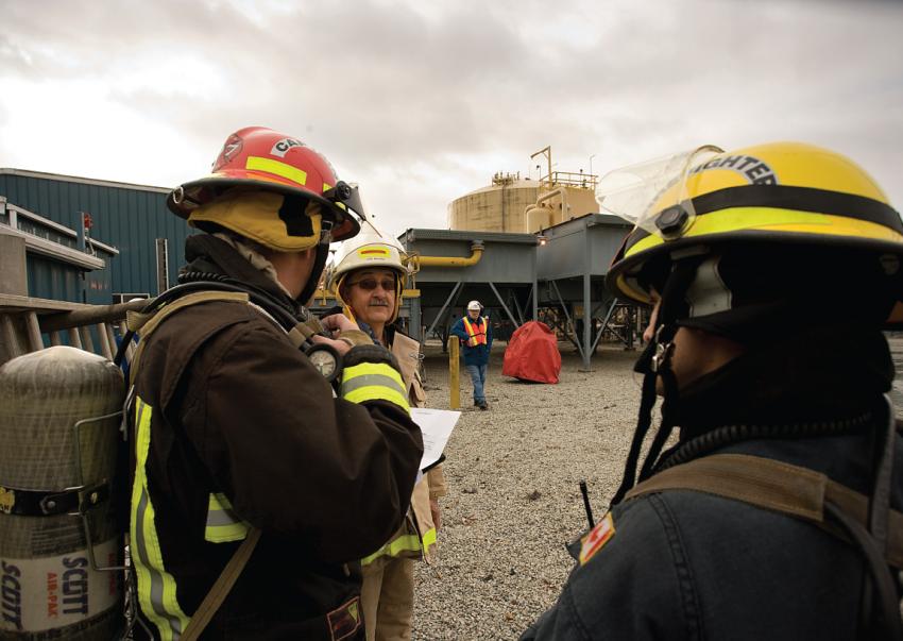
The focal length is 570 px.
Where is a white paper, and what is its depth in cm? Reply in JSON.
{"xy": [433, 431], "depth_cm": 199.6}
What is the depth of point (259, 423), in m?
1.327
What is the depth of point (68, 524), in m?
1.451
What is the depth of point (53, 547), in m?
1.444
